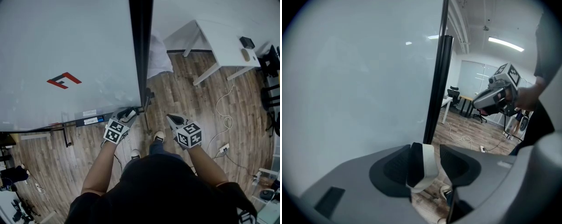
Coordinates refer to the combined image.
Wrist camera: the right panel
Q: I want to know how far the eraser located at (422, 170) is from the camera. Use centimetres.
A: 7.7 centimeters
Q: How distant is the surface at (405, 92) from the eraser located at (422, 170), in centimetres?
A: 10.5 centimeters
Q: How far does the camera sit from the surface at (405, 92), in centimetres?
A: 7.9 centimeters
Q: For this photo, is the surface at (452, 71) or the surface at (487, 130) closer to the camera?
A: the surface at (487, 130)
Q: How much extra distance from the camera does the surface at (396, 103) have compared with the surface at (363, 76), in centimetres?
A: 3.5 centimeters
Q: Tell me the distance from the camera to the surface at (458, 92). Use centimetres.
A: 239.7 centimeters
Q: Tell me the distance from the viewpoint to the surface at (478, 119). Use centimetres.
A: 237.1 centimeters
